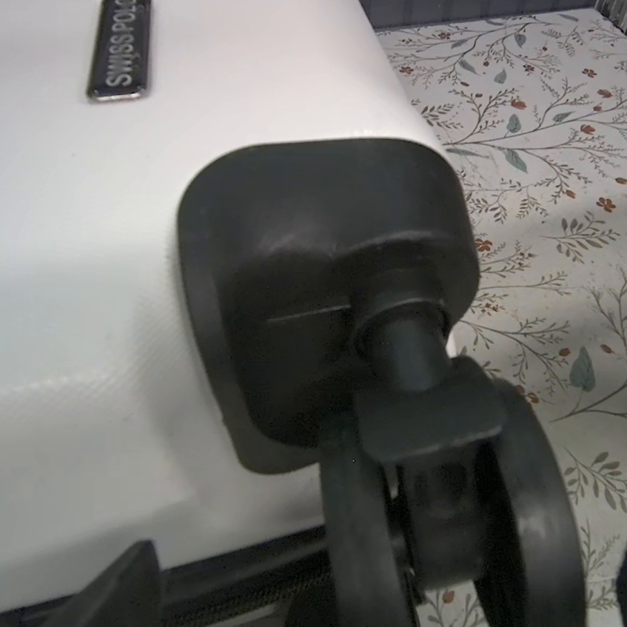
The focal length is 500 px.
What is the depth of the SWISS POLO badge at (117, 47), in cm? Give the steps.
Real size ~ 1.5 cm
Edge pixels: (95, 47), (149, 49)
Size in pixels = sqrt((149 - 95)**2 + (49 - 47)**2) = 54 px
Distance from the camera = focal length * real size / size in pixels = 500 * 1.5 / 54 = 13.9 cm
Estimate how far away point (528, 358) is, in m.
0.341
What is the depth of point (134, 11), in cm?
15.2
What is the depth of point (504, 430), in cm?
9.6
